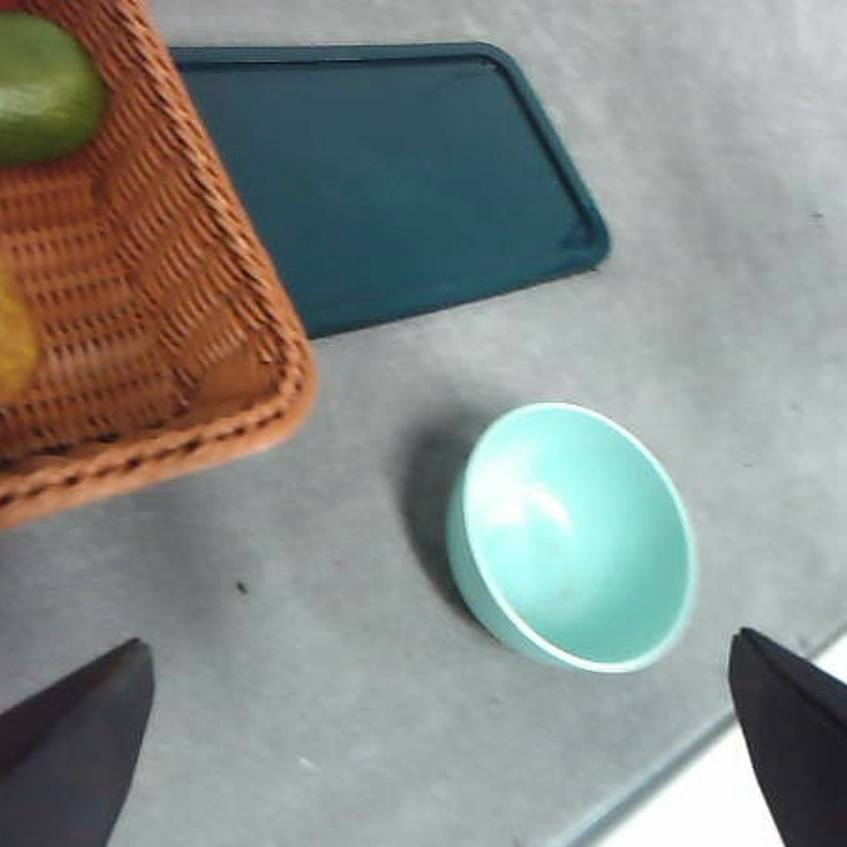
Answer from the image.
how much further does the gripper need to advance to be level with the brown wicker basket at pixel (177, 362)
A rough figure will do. It's 24cm.
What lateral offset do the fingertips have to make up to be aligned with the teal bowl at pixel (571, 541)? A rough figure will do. For the teal bowl at pixel (571, 541): 6cm to the right.
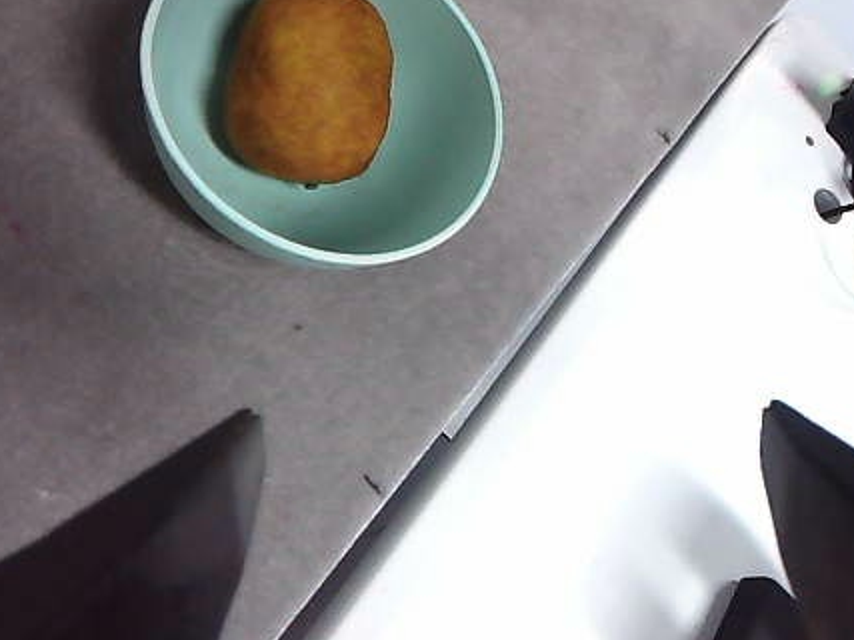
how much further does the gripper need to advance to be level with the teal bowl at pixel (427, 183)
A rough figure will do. It's 21cm.
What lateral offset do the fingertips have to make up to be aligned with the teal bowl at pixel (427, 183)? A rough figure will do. For the teal bowl at pixel (427, 183): 3cm to the left.
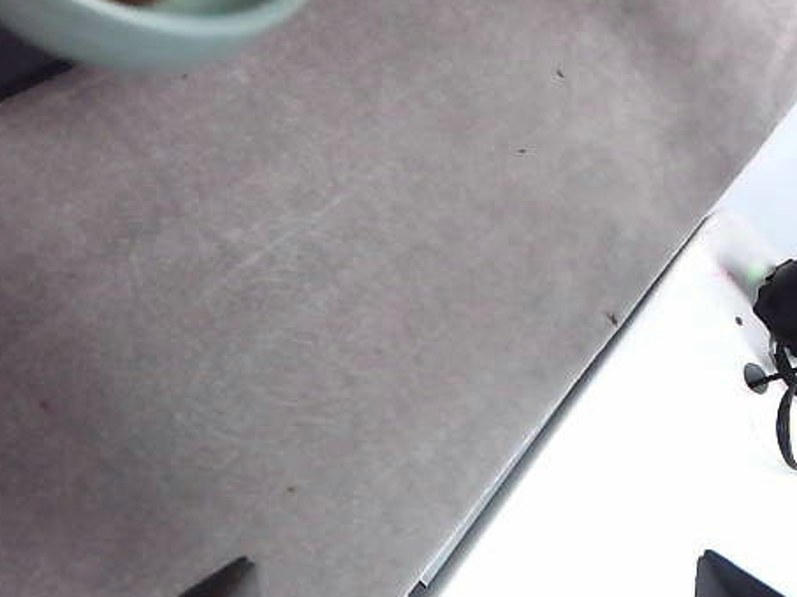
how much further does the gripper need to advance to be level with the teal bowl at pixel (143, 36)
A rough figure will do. It's 14cm.
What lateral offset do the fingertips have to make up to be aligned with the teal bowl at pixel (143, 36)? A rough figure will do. For the teal bowl at pixel (143, 36): 10cm to the left.
